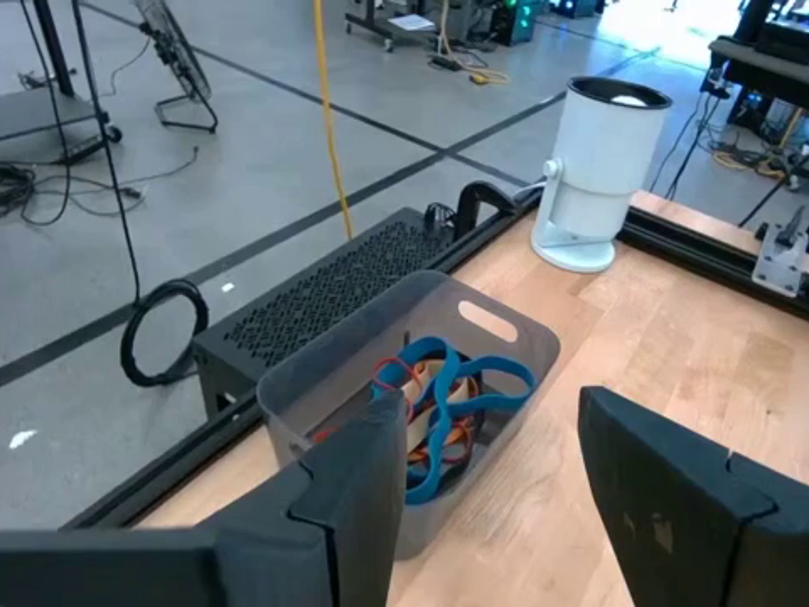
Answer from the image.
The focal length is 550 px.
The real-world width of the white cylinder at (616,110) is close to 0.096 metres.
